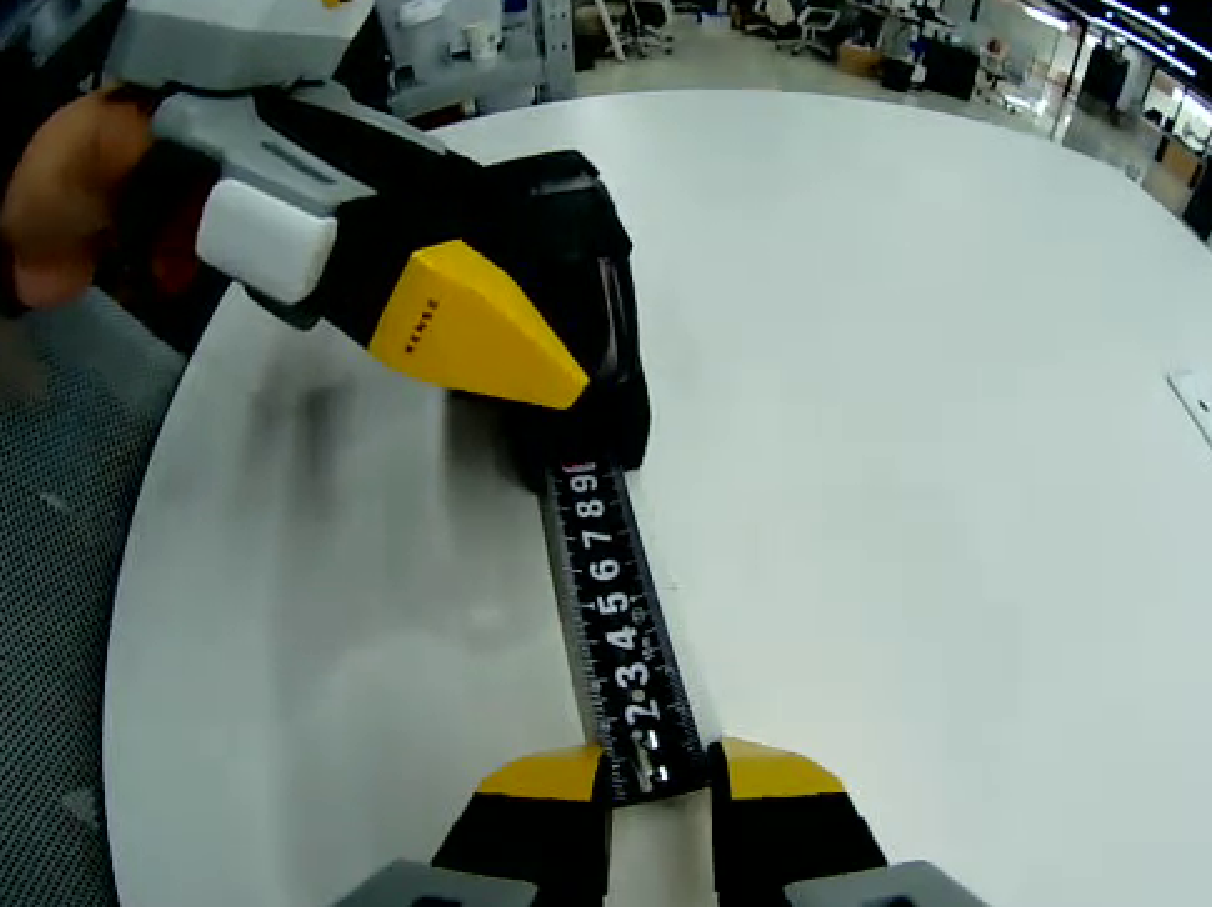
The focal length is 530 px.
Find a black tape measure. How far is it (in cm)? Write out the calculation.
Position in the image: (625, 668)
Opposite edges: (568, 646), (662, 618)
Size in pixels = √((662 - 568)² + (646 - 618)²) = 98 px
Physical size ≈ 2.4 cm
Distance = focal length · physical size / size in pixels = 530 · 2.4 / 98 = 13.0 cm
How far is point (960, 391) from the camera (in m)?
0.190
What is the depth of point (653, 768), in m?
0.111
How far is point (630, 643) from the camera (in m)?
0.126
